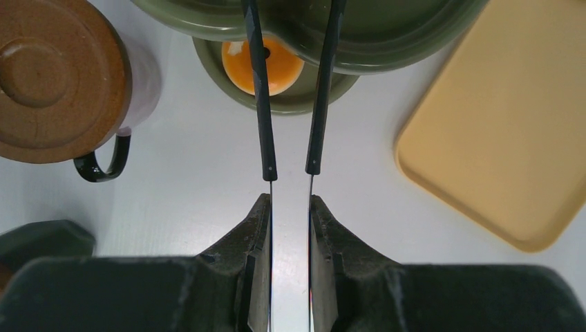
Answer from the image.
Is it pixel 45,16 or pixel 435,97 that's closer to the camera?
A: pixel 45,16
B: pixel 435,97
A
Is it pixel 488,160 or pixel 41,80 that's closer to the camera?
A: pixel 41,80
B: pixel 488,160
A
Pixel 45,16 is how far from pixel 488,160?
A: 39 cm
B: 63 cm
A
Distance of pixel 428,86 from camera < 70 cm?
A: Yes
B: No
A
